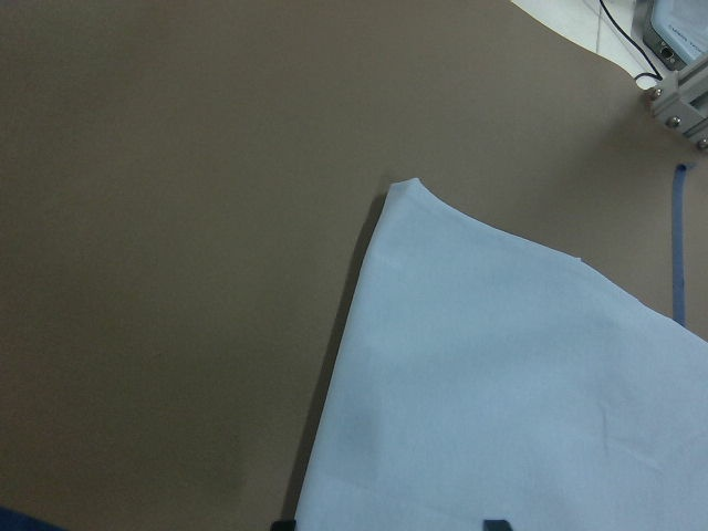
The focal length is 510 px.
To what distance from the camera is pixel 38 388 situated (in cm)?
17.1

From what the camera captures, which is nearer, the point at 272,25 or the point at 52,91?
the point at 52,91

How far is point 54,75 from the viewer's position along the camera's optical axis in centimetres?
21.6

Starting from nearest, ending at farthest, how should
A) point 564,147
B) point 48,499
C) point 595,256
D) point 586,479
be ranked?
1. point 48,499
2. point 586,479
3. point 595,256
4. point 564,147

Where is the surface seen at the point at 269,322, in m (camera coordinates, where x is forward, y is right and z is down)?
(0.212, -0.035, 0.022)

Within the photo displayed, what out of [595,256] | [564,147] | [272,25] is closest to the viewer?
[272,25]

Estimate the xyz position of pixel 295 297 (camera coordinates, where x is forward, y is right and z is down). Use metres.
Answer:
(0.221, -0.025, 0.012)

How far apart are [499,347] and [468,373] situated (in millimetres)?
25

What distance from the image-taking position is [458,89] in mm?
318

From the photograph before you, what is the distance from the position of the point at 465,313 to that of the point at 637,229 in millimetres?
162

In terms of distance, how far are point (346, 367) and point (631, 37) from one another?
66.9 cm

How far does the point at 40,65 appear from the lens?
8.48 inches

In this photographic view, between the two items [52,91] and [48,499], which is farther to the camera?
[52,91]

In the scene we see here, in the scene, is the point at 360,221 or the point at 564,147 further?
the point at 564,147

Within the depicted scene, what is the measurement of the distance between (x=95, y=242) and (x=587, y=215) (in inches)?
10.83

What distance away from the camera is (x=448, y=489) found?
0.700 feet

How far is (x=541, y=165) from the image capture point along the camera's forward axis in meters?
0.322

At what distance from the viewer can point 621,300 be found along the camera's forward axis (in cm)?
30.2

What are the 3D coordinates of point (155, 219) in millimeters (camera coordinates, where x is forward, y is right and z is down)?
(210, -81, -20)

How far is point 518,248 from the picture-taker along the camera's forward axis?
11.20 inches

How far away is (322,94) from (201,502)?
20.0 cm

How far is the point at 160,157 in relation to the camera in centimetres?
22.1

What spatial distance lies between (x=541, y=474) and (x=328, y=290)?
0.421ft
